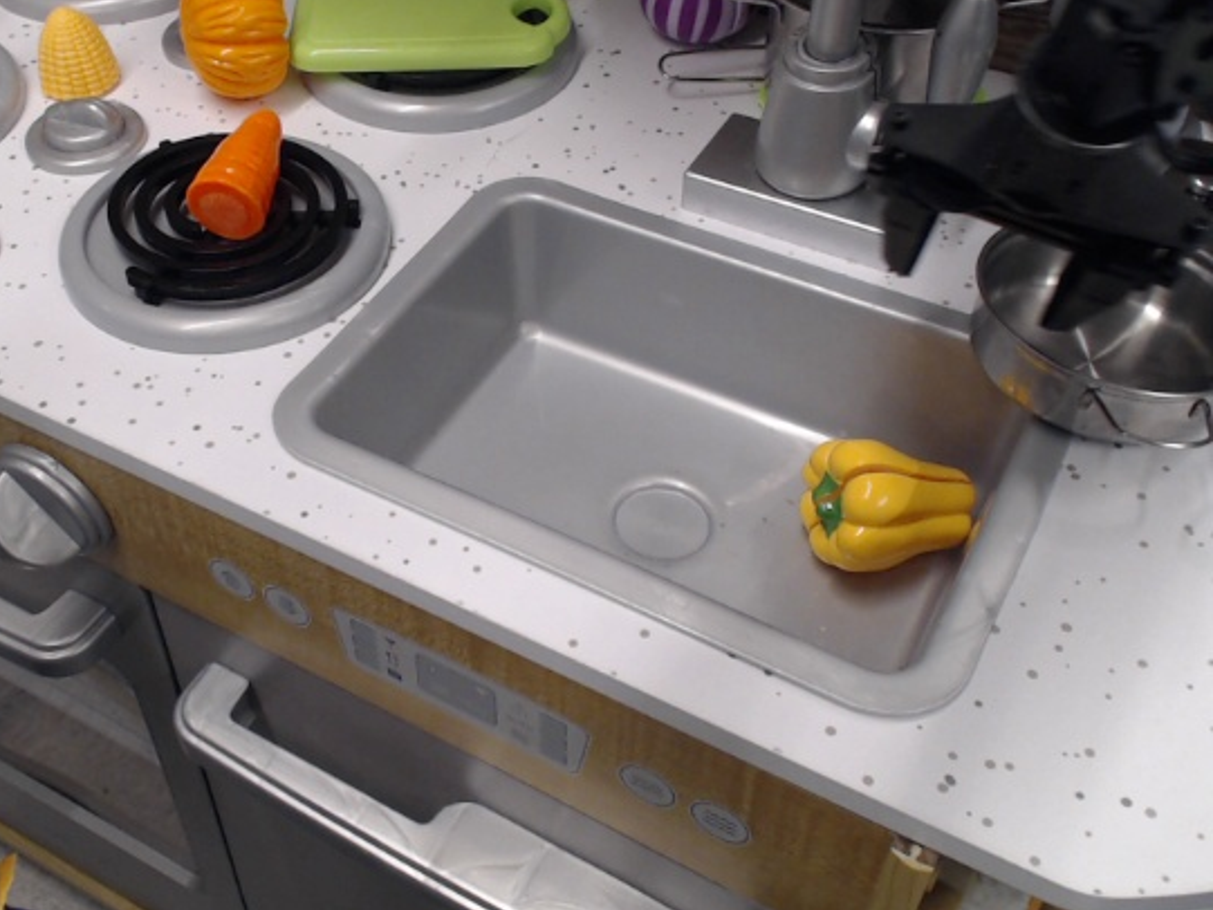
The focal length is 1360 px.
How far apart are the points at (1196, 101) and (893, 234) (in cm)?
11.5
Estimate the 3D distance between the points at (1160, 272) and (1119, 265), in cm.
1.7
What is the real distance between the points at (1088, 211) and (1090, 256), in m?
0.03
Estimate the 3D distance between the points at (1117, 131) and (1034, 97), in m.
0.02
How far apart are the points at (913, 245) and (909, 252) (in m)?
0.006
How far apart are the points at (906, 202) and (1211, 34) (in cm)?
12.4
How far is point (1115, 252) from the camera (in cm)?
42.3
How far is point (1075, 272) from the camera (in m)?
0.46
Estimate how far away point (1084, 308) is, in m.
0.45
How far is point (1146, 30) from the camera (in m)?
0.34
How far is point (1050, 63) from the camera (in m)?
0.38
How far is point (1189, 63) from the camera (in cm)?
33.4
